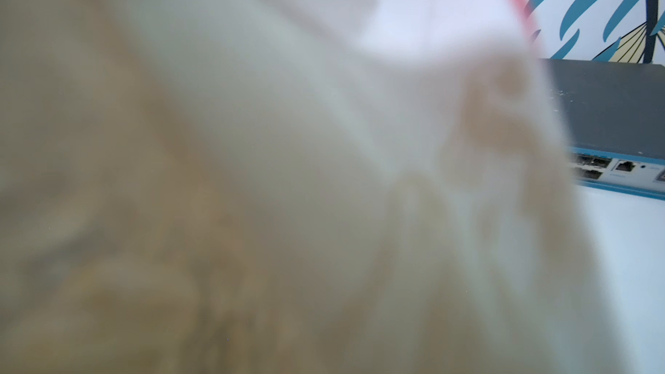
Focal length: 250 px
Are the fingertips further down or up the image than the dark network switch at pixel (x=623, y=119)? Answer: down
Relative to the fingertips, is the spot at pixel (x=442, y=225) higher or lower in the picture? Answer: higher
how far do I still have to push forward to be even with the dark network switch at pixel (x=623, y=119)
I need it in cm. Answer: approximately 22.7 centimetres
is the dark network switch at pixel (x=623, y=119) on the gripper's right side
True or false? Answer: true
